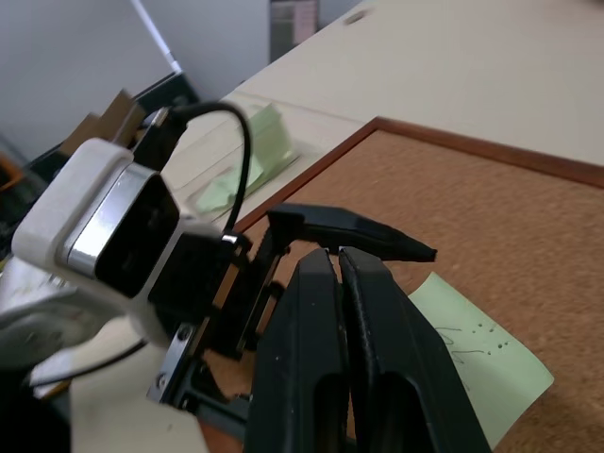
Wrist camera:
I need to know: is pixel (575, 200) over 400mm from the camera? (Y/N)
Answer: N
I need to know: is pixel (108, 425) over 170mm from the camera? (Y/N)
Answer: Y
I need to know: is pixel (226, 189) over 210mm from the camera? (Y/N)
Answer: Y
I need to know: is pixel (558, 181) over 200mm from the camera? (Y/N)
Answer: Y
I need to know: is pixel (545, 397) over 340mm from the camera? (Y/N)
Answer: N
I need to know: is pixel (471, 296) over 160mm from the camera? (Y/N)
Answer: Y
